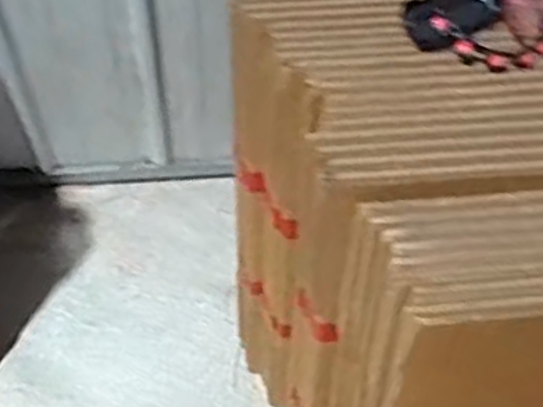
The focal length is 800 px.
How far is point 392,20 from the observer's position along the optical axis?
887 millimetres

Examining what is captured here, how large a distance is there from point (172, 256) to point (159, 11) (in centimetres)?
49.7

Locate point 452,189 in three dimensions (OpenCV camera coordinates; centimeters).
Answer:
(17.2, -1.4, 77.4)

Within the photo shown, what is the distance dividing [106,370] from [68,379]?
66 mm

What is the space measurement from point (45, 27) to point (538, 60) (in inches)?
30.94

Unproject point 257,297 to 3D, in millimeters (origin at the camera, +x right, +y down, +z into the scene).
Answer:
(-23, 145, 1238)

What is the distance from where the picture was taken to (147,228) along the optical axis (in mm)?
1610

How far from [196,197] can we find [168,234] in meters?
0.103

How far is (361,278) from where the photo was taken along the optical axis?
80.1cm

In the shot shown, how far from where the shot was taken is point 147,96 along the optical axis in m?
1.467

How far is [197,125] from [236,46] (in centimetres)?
64.7

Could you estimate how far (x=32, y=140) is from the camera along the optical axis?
4.915ft

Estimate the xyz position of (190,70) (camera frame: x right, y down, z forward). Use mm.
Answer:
(-146, -240, 1436)

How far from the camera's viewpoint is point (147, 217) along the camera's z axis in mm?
1626

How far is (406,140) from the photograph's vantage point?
0.803 meters

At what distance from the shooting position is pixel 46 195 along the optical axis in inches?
62.16

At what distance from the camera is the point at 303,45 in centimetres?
85.8

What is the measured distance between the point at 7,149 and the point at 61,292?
28.9 centimetres
